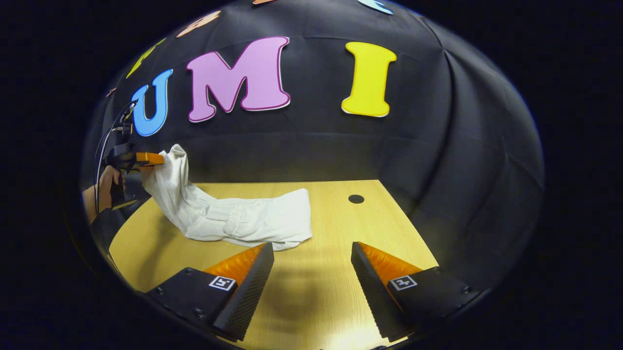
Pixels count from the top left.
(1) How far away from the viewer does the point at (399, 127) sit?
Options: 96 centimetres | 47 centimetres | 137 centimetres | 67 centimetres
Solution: 47 centimetres
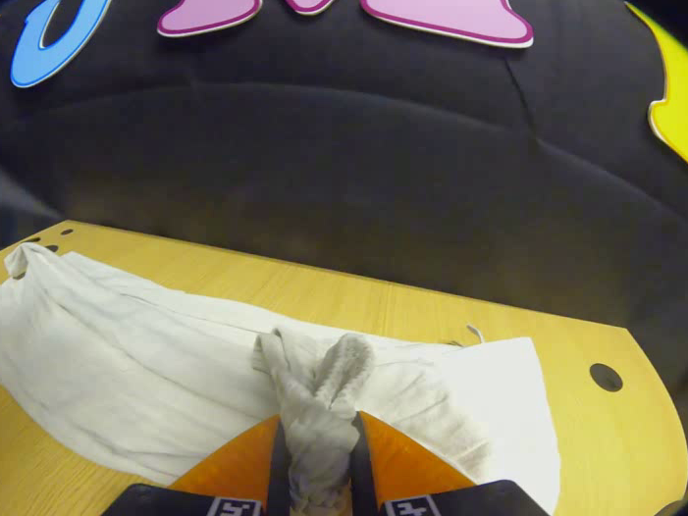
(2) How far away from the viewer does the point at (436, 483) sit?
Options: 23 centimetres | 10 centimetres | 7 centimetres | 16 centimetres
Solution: 7 centimetres
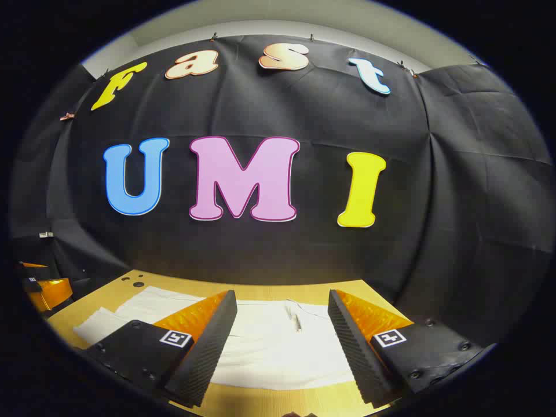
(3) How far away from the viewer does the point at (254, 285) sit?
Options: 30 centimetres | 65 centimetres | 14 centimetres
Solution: 65 centimetres
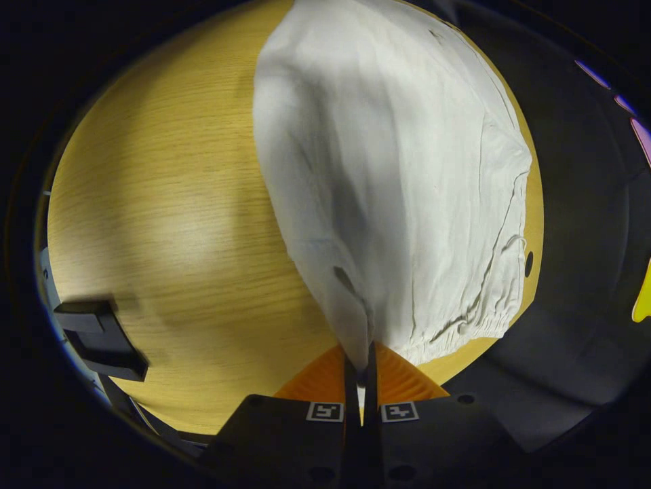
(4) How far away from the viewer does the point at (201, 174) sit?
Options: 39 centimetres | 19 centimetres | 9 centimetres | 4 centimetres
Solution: 9 centimetres
